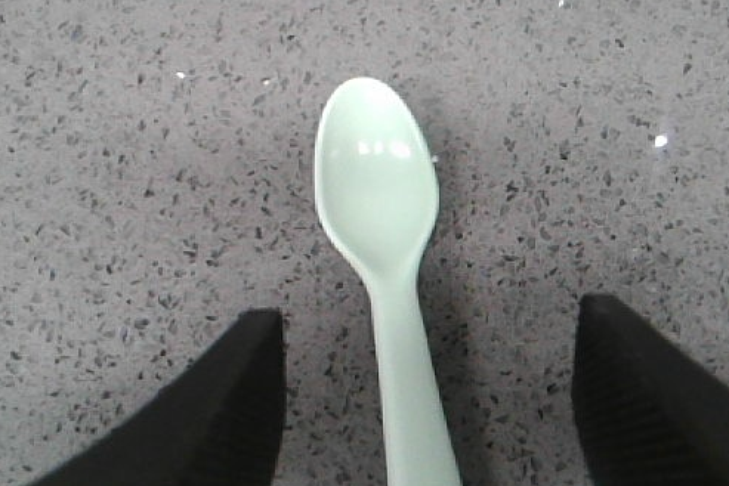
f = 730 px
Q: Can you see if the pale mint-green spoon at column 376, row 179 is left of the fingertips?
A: yes
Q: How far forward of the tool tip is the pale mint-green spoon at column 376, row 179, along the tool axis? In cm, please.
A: 7.7 cm
